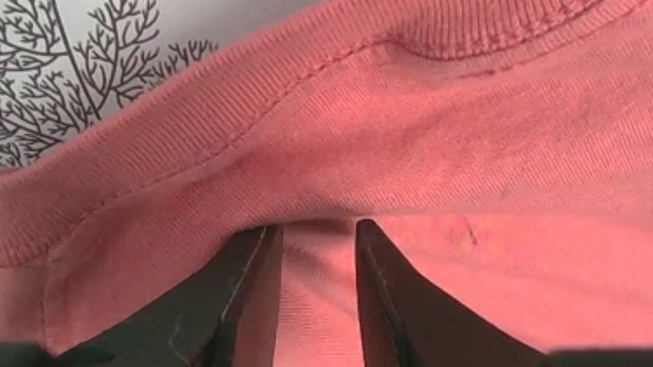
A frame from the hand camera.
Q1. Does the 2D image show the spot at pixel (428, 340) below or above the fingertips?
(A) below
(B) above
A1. A

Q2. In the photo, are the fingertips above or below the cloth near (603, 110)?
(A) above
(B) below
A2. B

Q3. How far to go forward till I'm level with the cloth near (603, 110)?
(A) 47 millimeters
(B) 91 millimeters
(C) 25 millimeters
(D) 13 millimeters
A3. D

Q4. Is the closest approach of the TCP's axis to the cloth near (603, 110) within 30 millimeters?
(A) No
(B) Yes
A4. A

